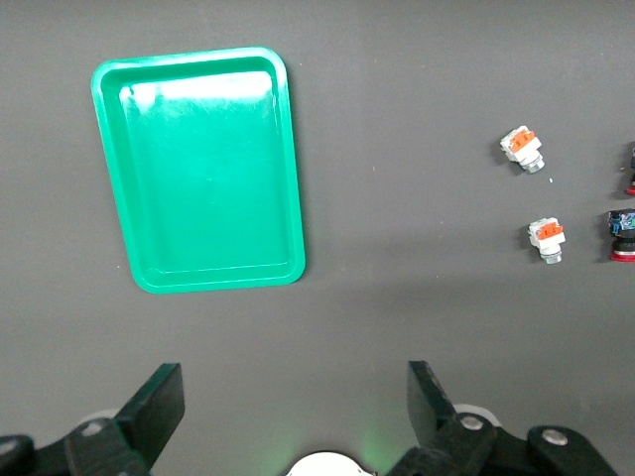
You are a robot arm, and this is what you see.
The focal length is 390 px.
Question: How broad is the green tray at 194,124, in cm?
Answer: 26.2 centimeters

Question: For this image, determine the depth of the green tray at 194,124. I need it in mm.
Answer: 549 millimeters

